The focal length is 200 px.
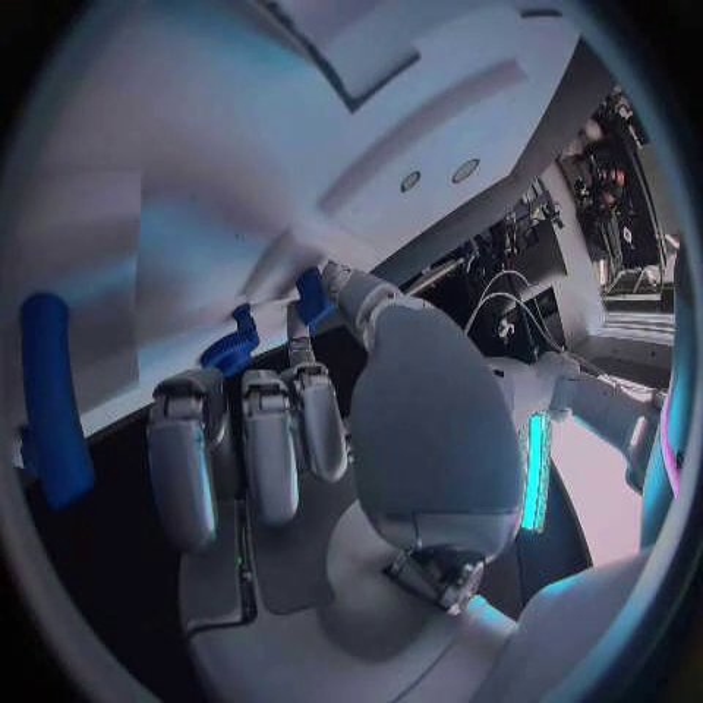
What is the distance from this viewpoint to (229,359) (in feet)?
0.561

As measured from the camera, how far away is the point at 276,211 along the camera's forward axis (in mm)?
73

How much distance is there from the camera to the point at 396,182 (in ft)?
0.287

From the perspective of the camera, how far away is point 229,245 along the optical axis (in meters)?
0.072

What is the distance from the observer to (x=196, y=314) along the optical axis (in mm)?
99

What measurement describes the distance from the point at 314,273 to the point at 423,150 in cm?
8.7

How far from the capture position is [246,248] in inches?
3.23

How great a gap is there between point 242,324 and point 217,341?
45 millimetres

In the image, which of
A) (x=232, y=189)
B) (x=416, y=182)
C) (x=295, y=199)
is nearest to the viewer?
(x=232, y=189)

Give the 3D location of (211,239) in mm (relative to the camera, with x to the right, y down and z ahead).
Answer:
(-53, -35, 63)

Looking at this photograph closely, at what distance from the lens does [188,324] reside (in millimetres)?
100

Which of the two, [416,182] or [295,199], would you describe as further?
[416,182]

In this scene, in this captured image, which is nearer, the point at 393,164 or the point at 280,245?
the point at 393,164

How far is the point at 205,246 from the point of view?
6.4 cm

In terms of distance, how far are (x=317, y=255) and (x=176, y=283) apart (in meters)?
0.086

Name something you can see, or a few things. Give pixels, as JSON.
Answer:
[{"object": "task board", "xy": [176, 176]}]

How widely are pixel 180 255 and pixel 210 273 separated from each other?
2.1cm

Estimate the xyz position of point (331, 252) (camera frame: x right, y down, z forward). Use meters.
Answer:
(-0.009, -0.055, 0.132)
